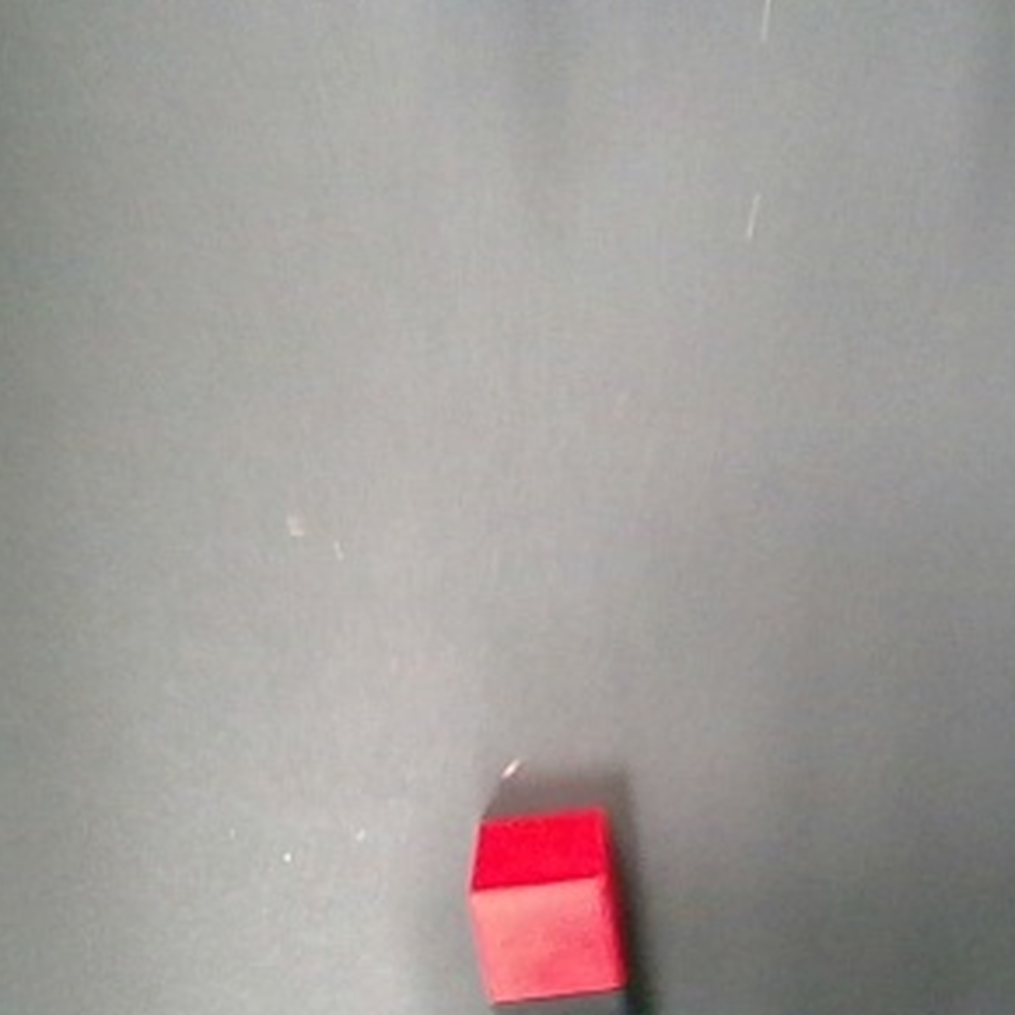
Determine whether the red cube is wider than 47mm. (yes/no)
no
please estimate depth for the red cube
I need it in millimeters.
approx. 328mm
